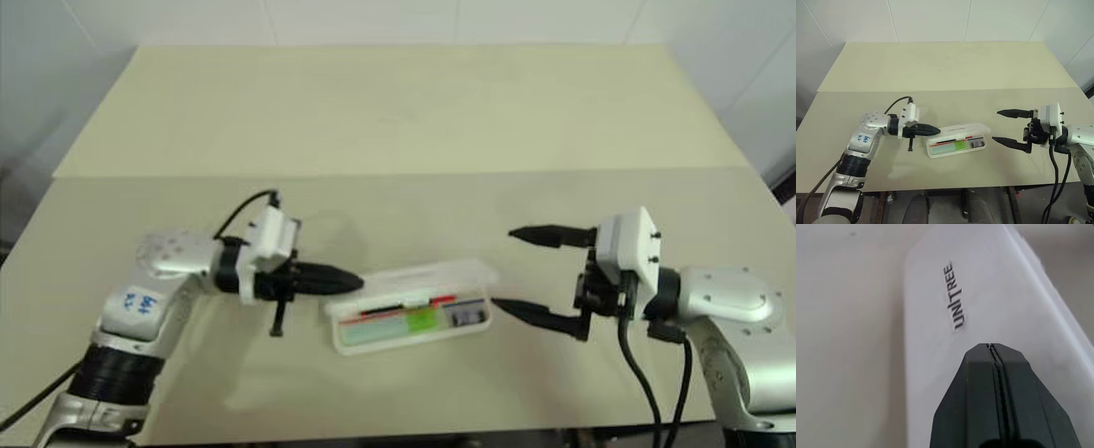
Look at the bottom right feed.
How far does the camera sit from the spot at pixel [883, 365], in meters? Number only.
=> 0.180
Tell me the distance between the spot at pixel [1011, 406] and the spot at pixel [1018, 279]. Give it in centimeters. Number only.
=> 7.0
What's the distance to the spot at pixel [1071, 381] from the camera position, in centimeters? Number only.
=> 8.7
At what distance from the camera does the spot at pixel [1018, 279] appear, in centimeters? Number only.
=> 12.0
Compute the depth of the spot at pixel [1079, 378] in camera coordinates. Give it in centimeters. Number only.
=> 8.6
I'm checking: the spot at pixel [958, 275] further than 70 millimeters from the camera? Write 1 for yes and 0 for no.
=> 1
